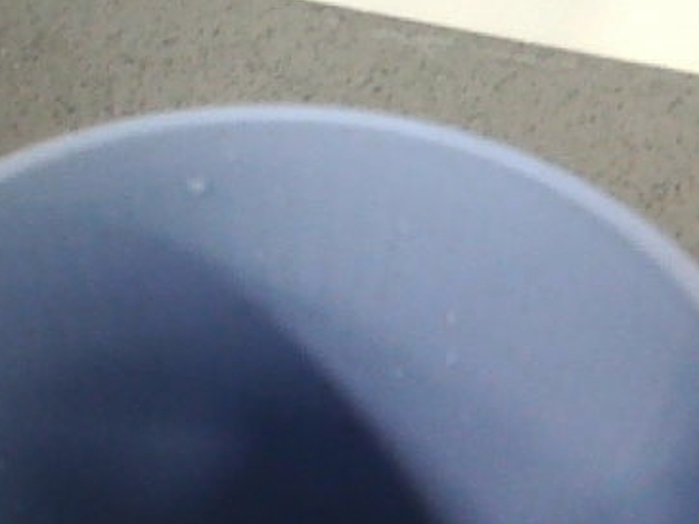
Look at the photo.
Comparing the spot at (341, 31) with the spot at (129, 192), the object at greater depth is the spot at (341, 31).
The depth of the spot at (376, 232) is 107 millimeters.
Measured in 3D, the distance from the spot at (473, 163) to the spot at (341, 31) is 234 millimeters.
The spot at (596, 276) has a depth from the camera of 92 millimeters.
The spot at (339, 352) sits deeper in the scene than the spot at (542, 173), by 21 millimeters.
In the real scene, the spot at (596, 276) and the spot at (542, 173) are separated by 12 millimeters, point to point.
